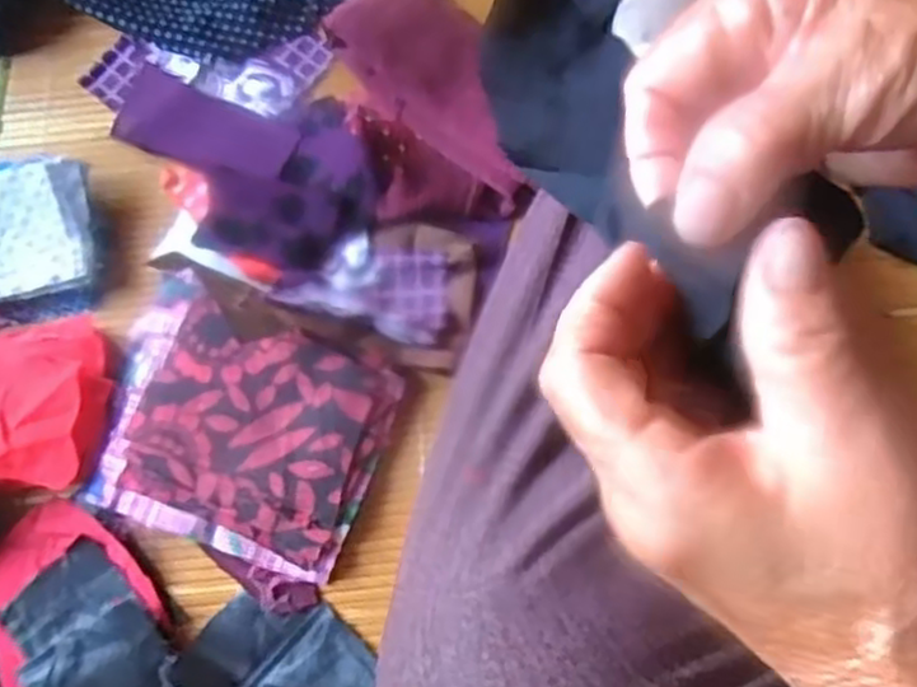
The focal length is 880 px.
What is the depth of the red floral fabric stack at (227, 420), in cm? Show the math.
Opposite edges: (118, 386), (366, 496)
Physical span ≈ 12.6 cm
Apparent span = √((366 − 118)² + (496 − 386)²) = 271 px
Depth = focal length × physical span ÷ apparent span = 880 × 12.6 ÷ 271 = 40.9 cm
